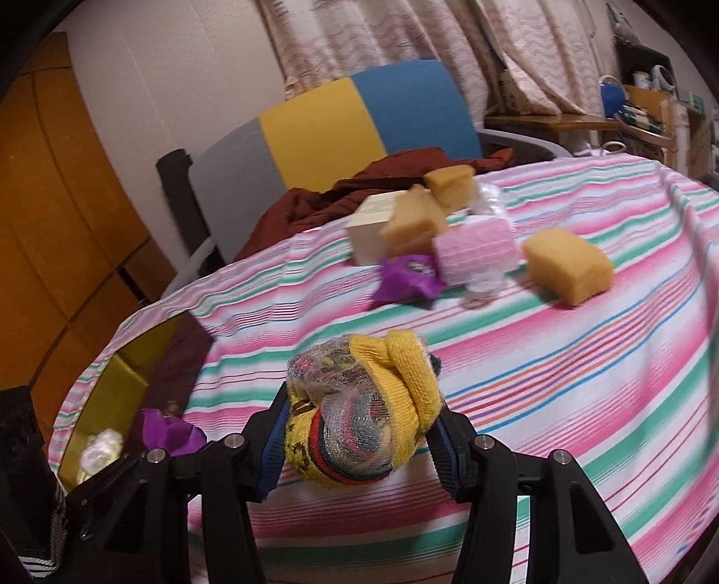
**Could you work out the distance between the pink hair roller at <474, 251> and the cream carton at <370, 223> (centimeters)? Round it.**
12 cm

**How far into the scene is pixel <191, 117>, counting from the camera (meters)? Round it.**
0.86 m

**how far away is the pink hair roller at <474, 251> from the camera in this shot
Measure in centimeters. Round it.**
19 cm

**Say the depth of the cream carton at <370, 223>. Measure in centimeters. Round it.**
27 cm

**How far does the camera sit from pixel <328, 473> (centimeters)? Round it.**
8 cm

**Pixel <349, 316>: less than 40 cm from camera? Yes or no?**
yes

